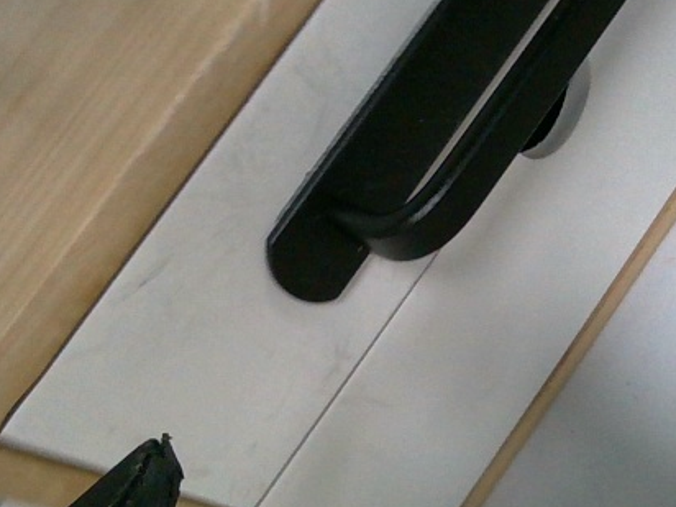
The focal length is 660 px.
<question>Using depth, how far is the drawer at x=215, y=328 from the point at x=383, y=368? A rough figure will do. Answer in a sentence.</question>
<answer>The segment joining the drawer at x=215, y=328 and the point at x=383, y=368 has a length of 61 mm.</answer>
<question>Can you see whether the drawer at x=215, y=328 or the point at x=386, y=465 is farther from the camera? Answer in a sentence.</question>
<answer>When the drawer at x=215, y=328 and the point at x=386, y=465 are compared by camera distance, the farther is the point at x=386, y=465.</answer>
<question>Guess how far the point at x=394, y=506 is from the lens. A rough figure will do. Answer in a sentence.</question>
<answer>From where the picture was taken, the point at x=394, y=506 is about 227 mm away.</answer>
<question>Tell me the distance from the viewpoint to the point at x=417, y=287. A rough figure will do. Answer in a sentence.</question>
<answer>The distance from the camera to the point at x=417, y=287 is 193 mm.</answer>
